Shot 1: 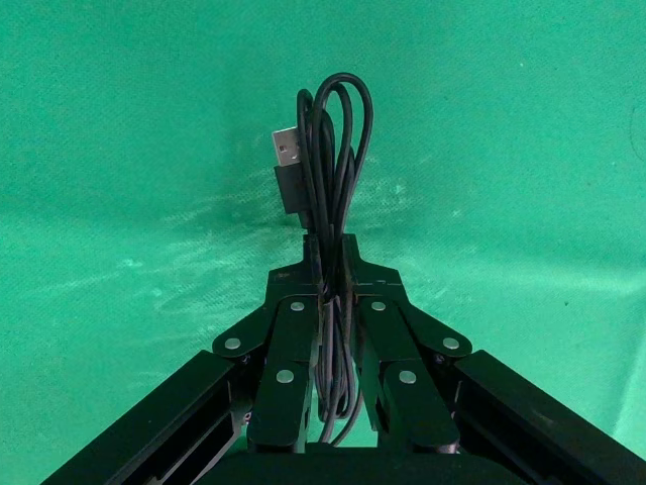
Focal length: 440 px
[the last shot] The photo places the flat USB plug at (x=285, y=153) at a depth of 15.2 cm.
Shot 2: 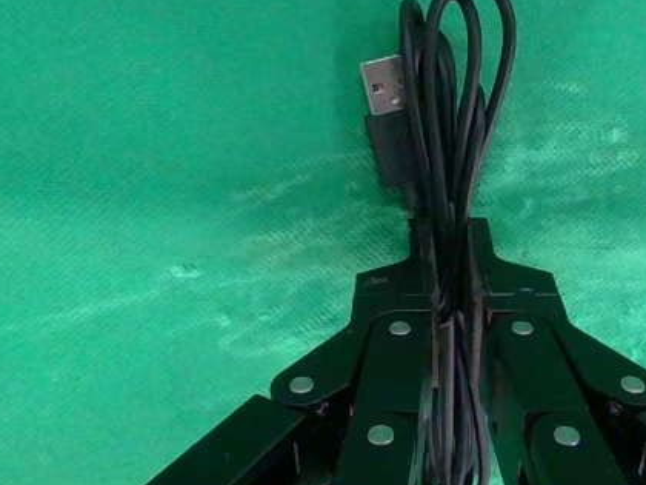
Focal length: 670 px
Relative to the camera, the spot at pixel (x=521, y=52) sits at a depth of 16.4 cm.
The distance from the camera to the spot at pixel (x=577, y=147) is 16.9 cm.
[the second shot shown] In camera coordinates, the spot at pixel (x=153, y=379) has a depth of 18.3 cm.
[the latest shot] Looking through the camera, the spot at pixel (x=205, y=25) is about 16.3 cm away.
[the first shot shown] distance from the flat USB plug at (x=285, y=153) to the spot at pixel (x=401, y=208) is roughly 6.8 cm
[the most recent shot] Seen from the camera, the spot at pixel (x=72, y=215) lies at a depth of 17.4 cm.
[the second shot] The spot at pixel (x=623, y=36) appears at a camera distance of 16.3 cm.
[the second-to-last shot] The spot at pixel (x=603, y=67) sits 19.8 cm from the camera.
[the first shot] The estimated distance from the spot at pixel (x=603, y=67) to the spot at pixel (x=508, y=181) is 6.4 cm.
